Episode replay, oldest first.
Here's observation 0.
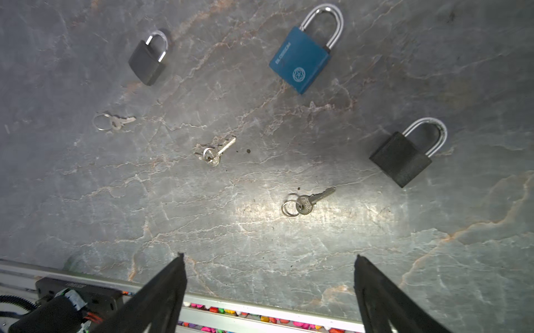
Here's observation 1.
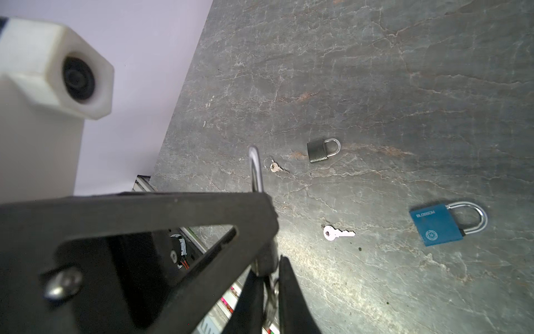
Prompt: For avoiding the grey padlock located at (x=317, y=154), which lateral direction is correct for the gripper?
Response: left

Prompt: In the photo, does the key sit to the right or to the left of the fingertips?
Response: right

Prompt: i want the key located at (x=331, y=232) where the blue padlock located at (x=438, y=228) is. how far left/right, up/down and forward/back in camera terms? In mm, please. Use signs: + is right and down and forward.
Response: (+95, -29, -70)

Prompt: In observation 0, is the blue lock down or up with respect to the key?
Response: up

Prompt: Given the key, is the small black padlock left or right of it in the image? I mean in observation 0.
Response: right

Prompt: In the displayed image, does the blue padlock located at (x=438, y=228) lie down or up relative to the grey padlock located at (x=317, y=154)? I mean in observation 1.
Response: down

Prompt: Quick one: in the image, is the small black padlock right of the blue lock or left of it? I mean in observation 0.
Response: right

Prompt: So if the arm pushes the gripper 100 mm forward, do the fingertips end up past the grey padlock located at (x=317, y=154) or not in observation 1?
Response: nope

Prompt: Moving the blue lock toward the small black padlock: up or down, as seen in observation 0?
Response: down

